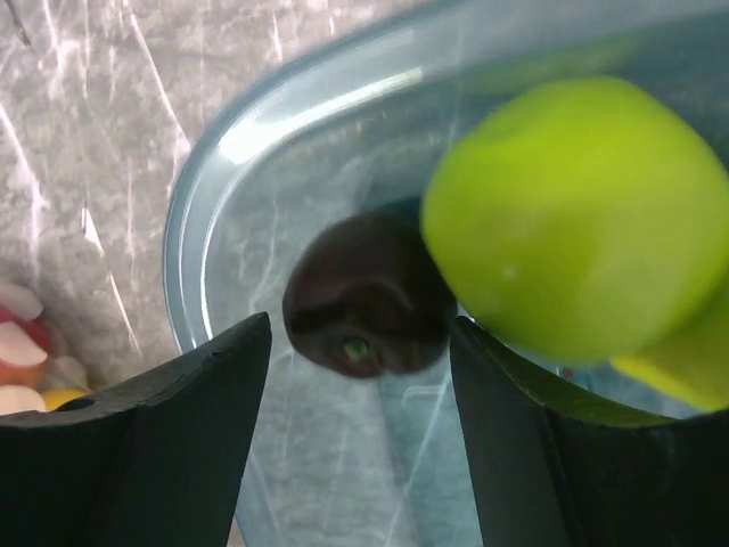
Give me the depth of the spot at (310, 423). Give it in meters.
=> 0.251
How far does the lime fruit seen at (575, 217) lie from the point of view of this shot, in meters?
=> 0.100
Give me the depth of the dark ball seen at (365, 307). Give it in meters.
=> 0.139
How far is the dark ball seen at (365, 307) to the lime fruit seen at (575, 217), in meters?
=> 0.066
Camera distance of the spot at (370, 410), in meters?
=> 0.234
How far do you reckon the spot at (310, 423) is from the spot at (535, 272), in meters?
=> 0.183
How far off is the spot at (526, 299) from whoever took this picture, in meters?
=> 0.111
